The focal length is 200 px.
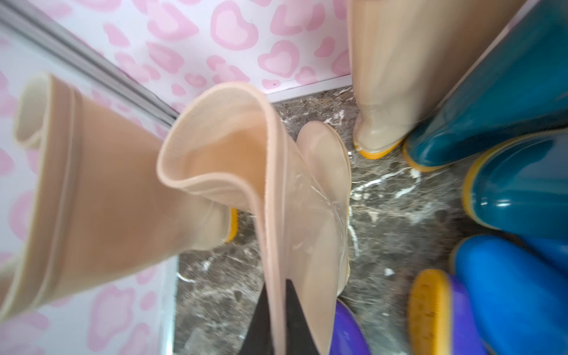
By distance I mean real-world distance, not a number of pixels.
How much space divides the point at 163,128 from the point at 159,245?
0.353 m

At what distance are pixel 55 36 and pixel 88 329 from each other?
0.414 meters

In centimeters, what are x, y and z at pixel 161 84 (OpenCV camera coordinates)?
(-23.0, -17.2, 39.3)

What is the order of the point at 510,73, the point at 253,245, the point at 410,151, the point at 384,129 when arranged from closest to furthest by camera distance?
the point at 510,73, the point at 384,129, the point at 410,151, the point at 253,245

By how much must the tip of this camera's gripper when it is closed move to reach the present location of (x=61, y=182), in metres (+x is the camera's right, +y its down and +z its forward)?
(-0.136, -0.047, 0.029)

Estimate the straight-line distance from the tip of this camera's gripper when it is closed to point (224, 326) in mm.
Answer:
317

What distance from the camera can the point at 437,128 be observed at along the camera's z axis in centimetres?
18.4

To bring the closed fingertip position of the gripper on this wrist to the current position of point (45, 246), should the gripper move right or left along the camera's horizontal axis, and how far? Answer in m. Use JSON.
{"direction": "left", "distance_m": 0.134}

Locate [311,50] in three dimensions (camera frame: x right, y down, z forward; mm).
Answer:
(57, -198, 332)

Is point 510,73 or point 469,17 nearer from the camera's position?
point 510,73

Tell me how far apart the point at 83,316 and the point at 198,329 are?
17.5cm

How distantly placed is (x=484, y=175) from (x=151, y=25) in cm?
43.2

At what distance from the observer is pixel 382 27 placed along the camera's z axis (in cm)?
11.1

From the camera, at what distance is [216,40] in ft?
1.014

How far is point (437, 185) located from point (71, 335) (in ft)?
1.887

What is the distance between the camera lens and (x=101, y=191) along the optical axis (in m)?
0.148

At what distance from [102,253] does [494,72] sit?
0.272 m

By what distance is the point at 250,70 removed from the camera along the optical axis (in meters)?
0.365

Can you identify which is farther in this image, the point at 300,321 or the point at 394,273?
the point at 394,273

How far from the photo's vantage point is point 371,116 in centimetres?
21.6

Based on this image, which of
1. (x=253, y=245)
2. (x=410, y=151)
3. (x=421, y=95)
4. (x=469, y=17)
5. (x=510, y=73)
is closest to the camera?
(x=510, y=73)

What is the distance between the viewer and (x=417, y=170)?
0.298m

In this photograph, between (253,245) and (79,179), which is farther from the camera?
(253,245)

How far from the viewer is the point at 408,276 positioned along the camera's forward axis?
0.274m

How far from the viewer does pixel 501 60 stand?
102 millimetres

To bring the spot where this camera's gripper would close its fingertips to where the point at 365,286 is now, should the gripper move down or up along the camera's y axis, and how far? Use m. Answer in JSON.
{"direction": "down", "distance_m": 0.098}

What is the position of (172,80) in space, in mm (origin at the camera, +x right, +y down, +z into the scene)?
(-203, -175, 383)
